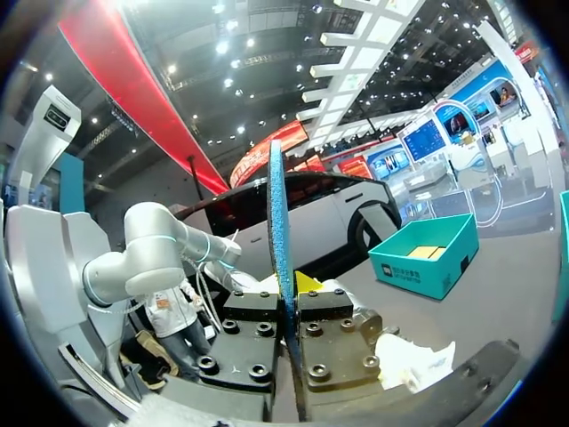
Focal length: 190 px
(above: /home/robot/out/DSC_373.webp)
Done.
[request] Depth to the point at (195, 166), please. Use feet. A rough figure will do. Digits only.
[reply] 19
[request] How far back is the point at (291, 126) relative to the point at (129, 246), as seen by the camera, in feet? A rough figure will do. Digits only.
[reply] 21
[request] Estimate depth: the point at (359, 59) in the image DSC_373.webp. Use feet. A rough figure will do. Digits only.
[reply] 17
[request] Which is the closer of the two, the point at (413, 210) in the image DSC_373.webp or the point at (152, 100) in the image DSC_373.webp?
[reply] point at (152, 100) in the image DSC_373.webp
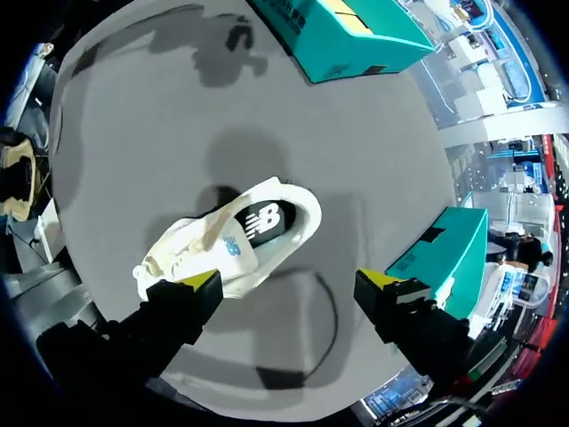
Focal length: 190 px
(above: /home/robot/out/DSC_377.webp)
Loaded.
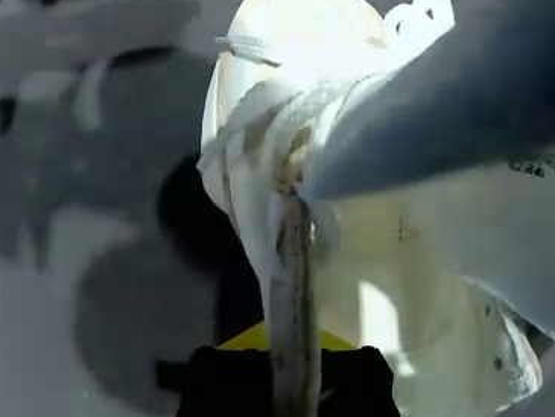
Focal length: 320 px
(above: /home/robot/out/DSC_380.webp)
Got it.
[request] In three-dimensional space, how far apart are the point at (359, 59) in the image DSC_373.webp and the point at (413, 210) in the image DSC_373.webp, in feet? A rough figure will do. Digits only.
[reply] 19
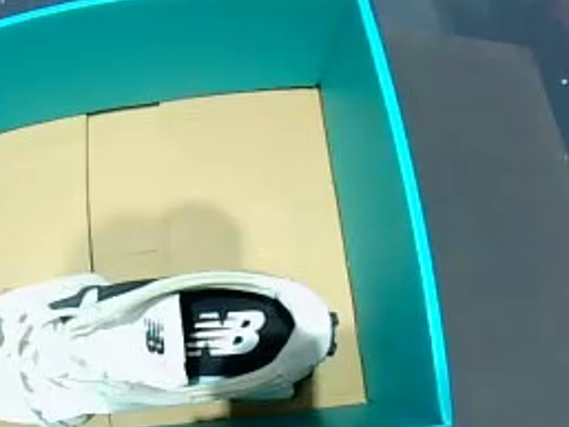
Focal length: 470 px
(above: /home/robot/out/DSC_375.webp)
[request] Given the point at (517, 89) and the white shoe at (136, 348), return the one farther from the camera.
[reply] point at (517, 89)
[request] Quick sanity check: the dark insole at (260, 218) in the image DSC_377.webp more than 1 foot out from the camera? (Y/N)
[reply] N
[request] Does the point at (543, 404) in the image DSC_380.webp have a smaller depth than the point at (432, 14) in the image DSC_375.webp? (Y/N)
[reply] Y
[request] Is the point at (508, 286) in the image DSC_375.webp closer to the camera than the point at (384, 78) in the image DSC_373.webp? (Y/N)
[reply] Y
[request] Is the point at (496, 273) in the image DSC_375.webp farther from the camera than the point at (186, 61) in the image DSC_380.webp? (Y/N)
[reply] Y
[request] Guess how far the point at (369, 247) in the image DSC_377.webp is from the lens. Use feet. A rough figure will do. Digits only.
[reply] 1
